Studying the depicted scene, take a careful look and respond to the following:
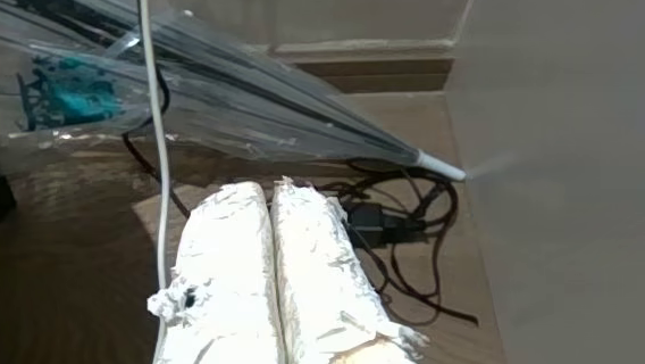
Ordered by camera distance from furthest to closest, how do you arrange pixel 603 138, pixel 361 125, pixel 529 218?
pixel 361 125 > pixel 529 218 > pixel 603 138

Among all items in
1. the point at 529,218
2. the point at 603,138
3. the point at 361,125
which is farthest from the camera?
the point at 361,125

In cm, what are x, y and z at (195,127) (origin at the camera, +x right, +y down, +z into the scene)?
(-14.2, -5.9, 81.1)

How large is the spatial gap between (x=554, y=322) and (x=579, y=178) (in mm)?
127

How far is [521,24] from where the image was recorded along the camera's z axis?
710mm

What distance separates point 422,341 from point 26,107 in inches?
18.40

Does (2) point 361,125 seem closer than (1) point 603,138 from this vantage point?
No

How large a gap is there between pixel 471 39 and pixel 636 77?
0.325 m

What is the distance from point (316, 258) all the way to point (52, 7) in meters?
0.693

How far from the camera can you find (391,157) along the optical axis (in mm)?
855

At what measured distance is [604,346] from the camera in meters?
0.563

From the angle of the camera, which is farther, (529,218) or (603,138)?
(529,218)

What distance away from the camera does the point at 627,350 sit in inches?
20.96

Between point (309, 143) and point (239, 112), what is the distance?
3.53 inches

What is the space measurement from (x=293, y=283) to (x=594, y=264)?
525mm

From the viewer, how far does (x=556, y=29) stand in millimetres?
644

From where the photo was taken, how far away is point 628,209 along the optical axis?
0.536 metres

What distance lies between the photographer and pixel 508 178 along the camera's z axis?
29.28 inches

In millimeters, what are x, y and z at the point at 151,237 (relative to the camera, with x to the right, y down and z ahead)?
(-192, 62, 802)

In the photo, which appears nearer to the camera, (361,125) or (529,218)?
(529,218)

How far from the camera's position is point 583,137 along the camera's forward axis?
0.598m

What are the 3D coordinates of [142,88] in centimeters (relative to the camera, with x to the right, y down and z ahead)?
(-18.7, -9.7, 75.2)

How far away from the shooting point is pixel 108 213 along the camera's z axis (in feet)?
2.666
